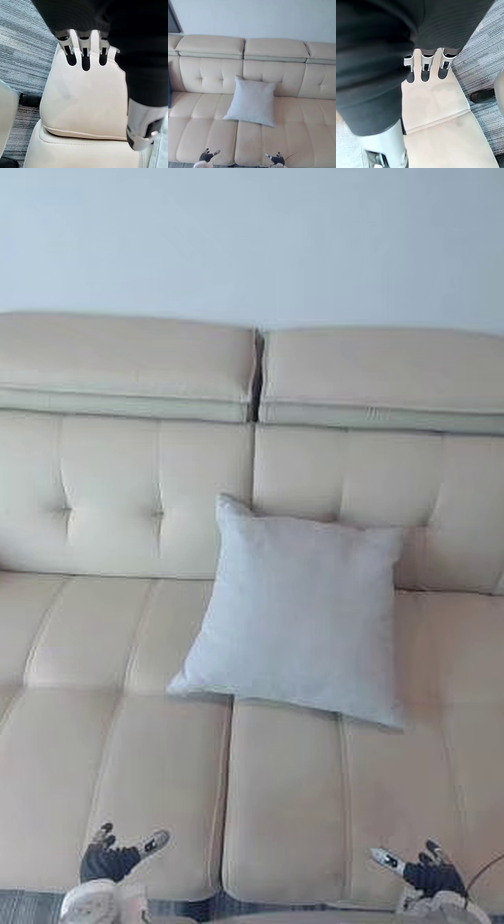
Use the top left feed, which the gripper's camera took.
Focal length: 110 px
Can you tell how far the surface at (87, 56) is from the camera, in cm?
About 16.2 cm.
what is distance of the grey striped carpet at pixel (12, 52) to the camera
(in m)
It's roughly 0.566 m from the lens.
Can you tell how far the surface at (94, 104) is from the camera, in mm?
The depth is 261 mm.
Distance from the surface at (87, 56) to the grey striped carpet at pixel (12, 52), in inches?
~21.6 in
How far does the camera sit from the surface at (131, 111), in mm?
70 mm from the camera.
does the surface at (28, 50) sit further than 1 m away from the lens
No
